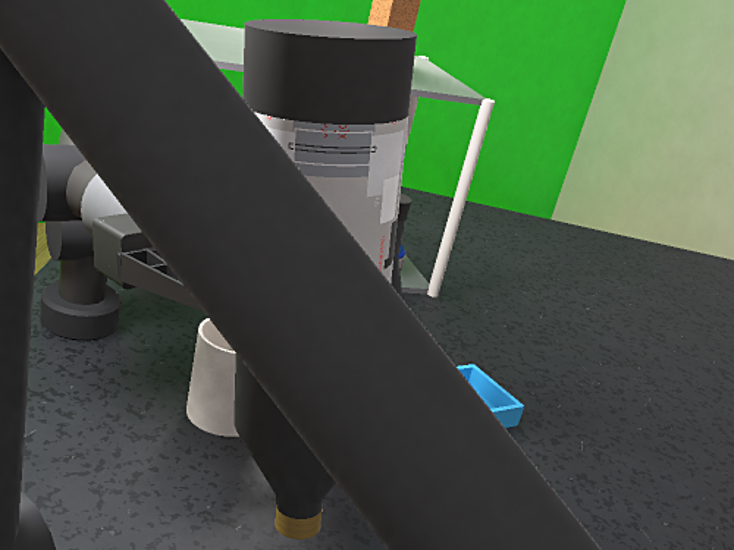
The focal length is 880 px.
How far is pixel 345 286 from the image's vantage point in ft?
0.880

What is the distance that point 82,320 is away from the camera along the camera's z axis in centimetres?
86.7

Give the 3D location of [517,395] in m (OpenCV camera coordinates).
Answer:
(0.168, 0.135, 0.984)

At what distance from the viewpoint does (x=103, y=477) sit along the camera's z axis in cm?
69.7

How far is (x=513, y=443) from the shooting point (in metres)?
0.274

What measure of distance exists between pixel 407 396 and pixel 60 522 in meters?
0.474

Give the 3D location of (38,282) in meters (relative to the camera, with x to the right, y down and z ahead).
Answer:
(-0.371, 0.008, 0.973)

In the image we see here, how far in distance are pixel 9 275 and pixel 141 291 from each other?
2.184 feet

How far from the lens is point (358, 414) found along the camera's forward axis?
260mm

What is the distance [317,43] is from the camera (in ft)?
1.371

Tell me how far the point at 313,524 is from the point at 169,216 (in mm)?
334

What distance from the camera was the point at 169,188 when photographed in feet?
0.886

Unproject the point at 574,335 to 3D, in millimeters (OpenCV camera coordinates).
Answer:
(273, 80, 1170)

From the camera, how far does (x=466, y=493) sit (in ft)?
0.842

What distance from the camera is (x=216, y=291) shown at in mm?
272
